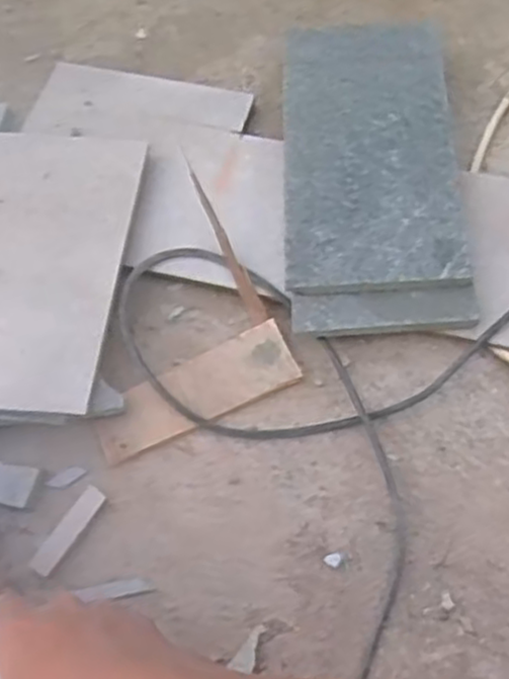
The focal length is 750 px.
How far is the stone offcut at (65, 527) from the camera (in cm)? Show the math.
Opposite edges: (100, 491), (35, 572)
Actual size ≈ 7.9 cm
Size in the image = √((100 − 35)² + (572 − 491)²) = 104 px
Distance from the camera = focal length × actual size ÷ size in the image = 750 × 7.9 ÷ 104 = 57.0 cm
